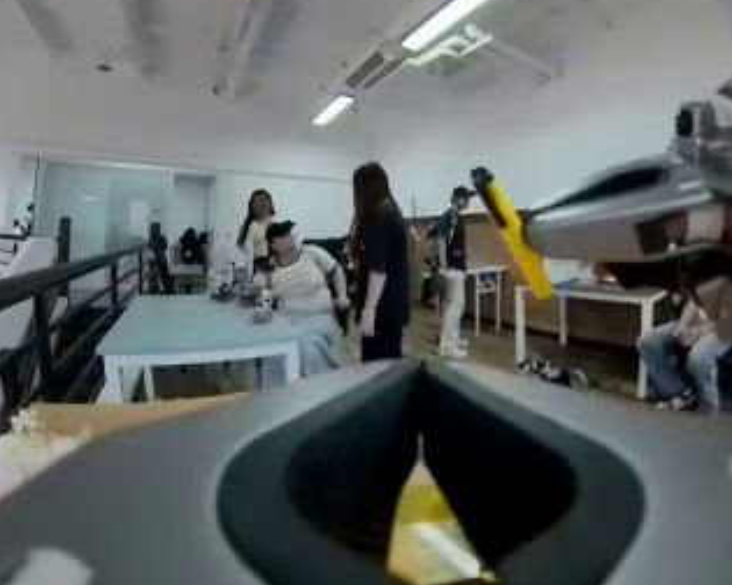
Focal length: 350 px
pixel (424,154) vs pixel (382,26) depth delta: 1.9 metres.
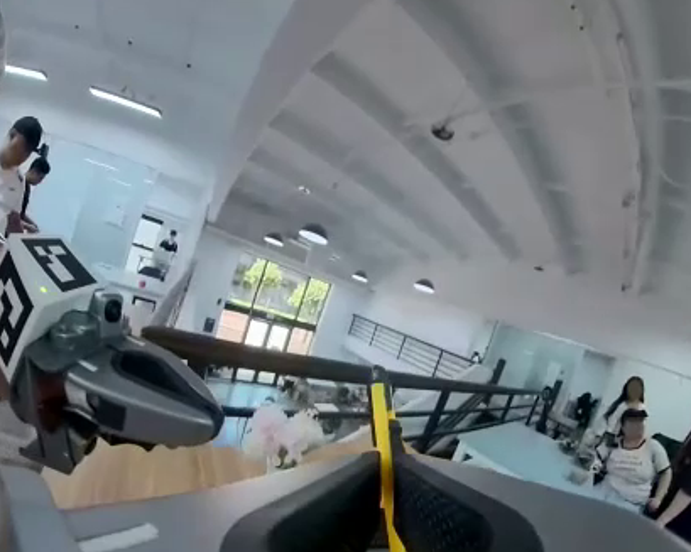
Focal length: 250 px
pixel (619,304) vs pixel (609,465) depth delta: 2.5 metres.
